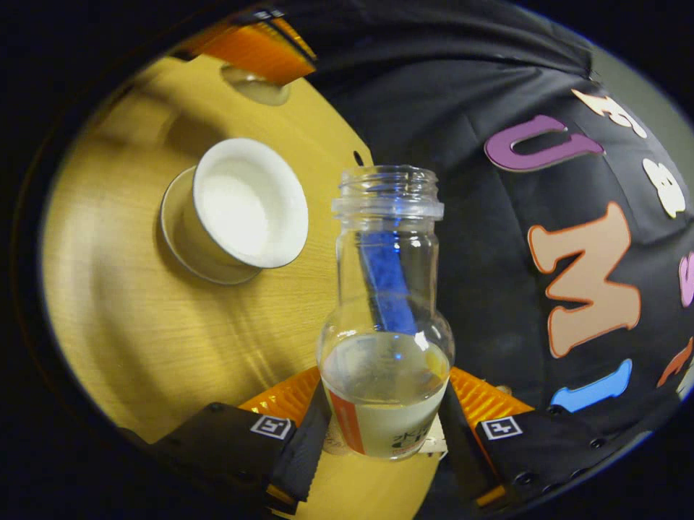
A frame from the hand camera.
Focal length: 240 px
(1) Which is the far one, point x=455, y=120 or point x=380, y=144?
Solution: Point x=380, y=144
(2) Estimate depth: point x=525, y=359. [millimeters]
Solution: 379 millimetres
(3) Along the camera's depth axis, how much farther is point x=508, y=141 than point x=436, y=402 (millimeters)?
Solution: 383 millimetres
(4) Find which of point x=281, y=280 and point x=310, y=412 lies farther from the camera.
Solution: Point x=281, y=280
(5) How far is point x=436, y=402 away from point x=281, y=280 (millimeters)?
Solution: 183 millimetres
